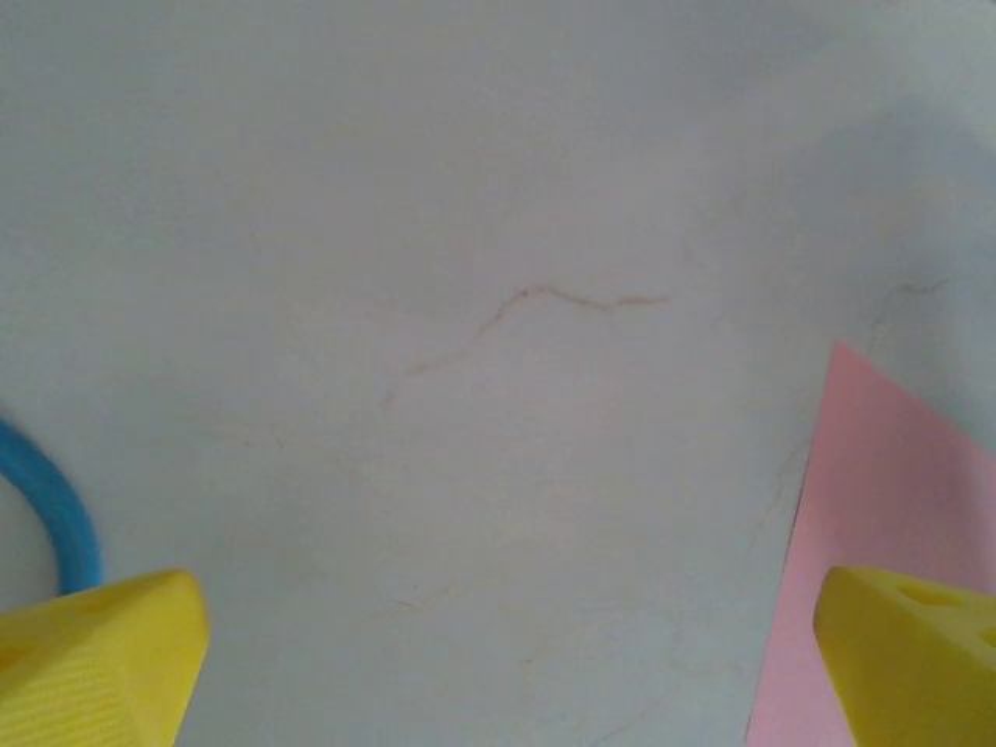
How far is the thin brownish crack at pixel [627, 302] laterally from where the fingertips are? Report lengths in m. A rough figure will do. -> right: 0.05
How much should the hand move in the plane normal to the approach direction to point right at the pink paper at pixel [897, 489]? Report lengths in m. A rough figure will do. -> right: 0.21 / down: 0.13
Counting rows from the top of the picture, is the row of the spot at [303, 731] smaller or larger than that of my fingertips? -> larger
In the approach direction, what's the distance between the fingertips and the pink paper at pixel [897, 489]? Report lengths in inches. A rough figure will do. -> 8
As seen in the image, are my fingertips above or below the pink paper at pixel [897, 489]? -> below
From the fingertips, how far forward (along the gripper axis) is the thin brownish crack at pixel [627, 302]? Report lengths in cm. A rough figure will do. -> 16
